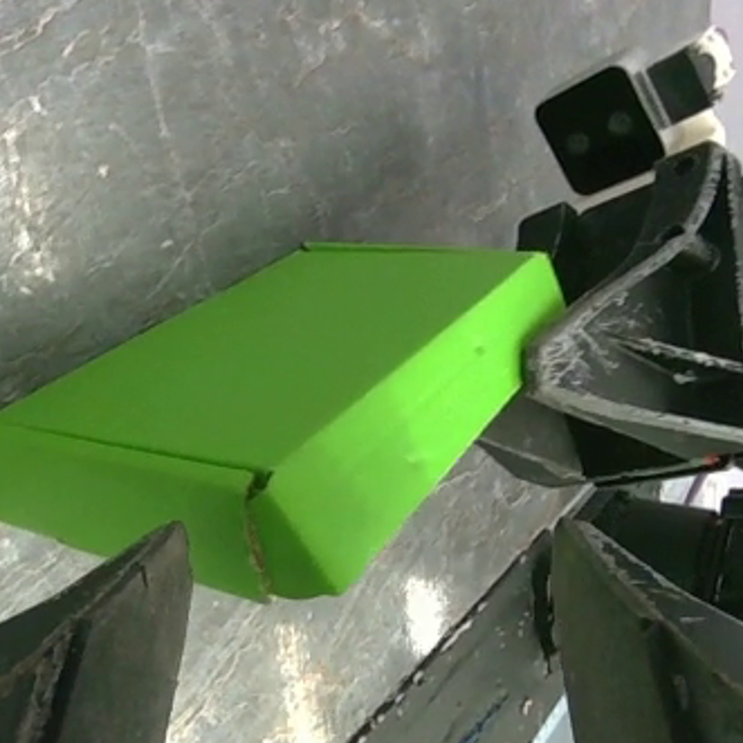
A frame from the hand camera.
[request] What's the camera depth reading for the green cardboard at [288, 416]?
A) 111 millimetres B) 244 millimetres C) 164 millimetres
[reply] C
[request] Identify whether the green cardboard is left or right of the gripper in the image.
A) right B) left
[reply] B
